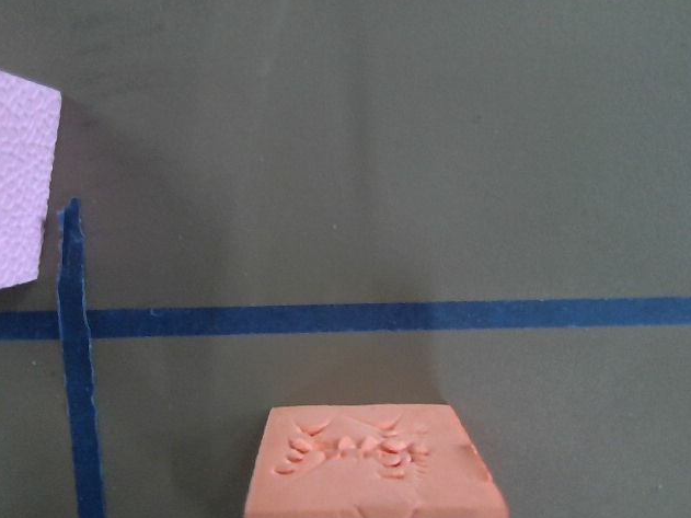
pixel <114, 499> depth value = 0.175 m.
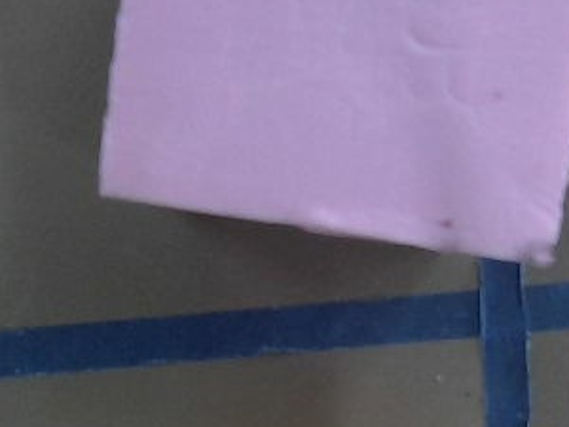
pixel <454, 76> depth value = 0.117 m.
